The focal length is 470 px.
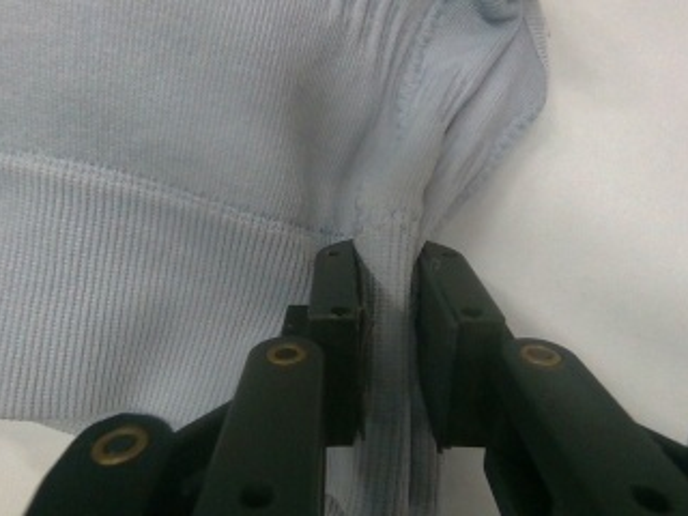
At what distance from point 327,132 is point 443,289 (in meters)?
0.056

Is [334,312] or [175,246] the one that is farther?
[175,246]

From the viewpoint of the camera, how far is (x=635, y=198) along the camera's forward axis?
14.0cm

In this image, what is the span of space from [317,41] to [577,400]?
99 millimetres

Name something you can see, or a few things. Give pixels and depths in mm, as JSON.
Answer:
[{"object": "ribbed fabric", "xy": [390, 267], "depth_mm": 93}]

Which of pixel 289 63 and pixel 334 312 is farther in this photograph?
pixel 289 63

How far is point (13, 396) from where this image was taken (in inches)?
3.77

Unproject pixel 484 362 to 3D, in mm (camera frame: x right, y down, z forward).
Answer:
(22, 16, 74)

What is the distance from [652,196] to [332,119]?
9.9 cm

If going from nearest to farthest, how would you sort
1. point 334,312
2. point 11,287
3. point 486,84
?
point 334,312 → point 11,287 → point 486,84

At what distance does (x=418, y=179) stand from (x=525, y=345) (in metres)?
0.044

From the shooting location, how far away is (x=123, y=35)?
0.340 ft

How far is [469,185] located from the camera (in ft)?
0.390

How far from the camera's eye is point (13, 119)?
0.102 metres

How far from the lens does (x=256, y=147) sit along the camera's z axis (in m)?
0.108

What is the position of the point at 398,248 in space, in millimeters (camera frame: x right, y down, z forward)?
(11, -2, 93)

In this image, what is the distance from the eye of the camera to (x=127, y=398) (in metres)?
0.100

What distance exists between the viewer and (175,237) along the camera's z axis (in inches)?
3.95
